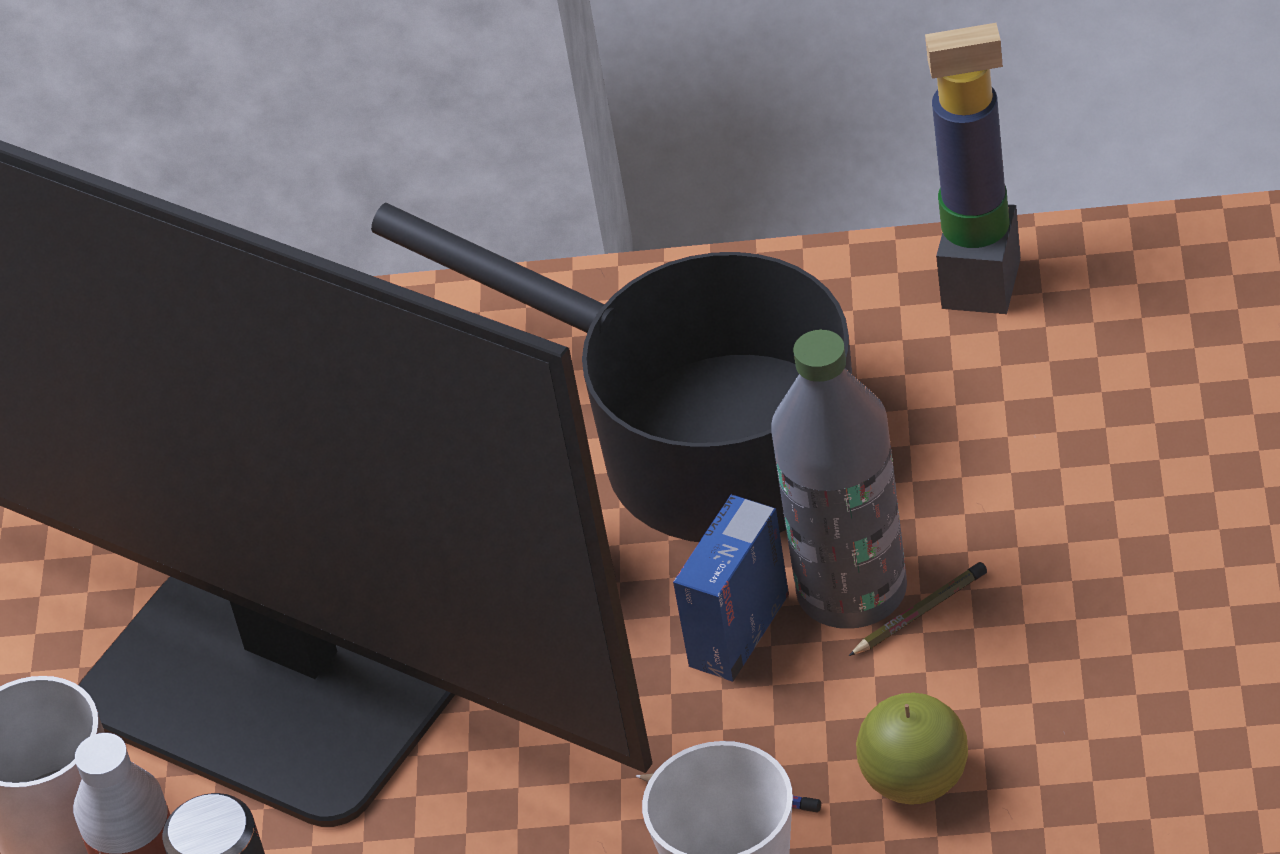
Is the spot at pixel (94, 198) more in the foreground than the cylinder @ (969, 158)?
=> yes
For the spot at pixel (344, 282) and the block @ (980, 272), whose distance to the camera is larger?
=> block @ (980, 272)
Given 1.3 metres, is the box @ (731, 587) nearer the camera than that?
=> no
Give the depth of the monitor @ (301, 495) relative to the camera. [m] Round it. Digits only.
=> 2.4
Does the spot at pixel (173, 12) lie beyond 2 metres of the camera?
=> yes
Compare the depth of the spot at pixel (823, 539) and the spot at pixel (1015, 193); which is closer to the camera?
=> spot at pixel (823, 539)
